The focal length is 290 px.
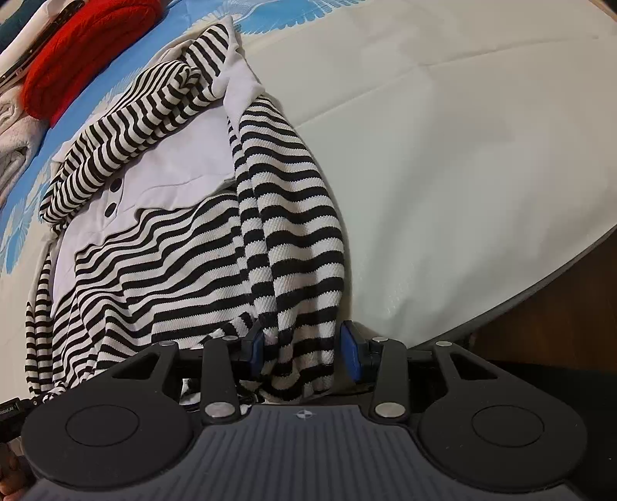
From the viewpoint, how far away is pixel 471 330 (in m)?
0.154

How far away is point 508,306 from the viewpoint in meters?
0.149

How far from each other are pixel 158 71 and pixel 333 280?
351 millimetres

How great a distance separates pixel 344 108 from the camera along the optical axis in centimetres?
23.1

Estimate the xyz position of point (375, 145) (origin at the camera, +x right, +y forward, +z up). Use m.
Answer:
(0.054, 0.209, 0.090)

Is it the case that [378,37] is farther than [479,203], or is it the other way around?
[378,37]

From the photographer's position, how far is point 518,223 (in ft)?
0.518

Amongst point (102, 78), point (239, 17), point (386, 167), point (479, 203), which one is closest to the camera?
point (479, 203)

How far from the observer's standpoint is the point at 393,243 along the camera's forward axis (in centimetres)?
18.4

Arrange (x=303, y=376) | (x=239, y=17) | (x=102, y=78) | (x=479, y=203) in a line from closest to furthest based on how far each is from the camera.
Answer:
1. (x=303, y=376)
2. (x=479, y=203)
3. (x=239, y=17)
4. (x=102, y=78)

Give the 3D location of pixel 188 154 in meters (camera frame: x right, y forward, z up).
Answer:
(-0.121, 0.265, 0.109)

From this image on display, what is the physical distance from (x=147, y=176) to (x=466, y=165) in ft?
1.019

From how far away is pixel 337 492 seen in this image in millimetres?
36

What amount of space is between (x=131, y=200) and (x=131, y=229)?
0.040m

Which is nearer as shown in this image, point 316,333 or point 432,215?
point 316,333

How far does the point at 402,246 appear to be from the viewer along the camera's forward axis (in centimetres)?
18.2

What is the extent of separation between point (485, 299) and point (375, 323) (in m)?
0.073

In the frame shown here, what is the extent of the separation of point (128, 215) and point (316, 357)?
24.9 cm

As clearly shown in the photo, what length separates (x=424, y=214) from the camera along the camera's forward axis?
7.16 inches

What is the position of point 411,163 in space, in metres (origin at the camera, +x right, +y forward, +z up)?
(0.077, 0.195, 0.071)

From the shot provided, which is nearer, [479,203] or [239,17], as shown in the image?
[479,203]

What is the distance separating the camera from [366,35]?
258 millimetres

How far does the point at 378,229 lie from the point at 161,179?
223mm
